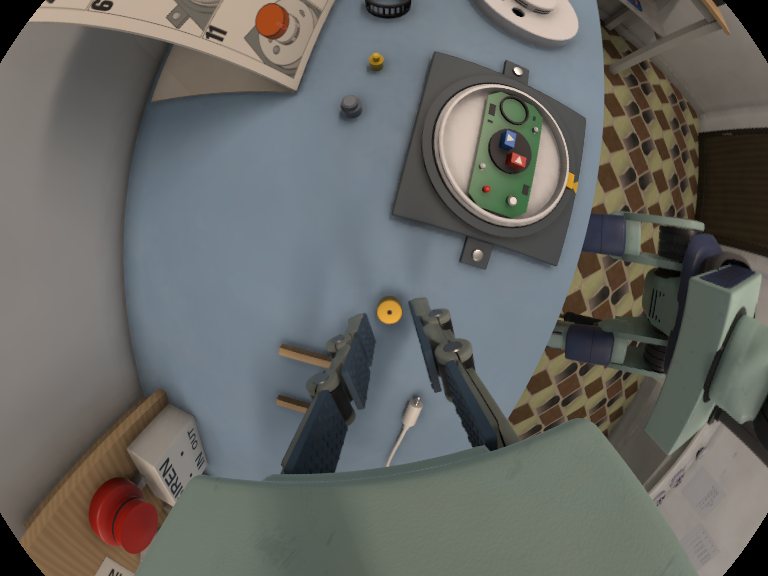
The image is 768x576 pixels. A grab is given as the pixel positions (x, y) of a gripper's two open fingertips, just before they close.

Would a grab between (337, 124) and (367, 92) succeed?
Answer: Yes

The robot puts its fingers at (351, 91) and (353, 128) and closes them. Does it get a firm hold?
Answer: Yes

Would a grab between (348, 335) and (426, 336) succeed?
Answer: No

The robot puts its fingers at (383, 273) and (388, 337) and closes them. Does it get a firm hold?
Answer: Yes

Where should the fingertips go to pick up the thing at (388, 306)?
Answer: [[363, 307], [414, 306]]

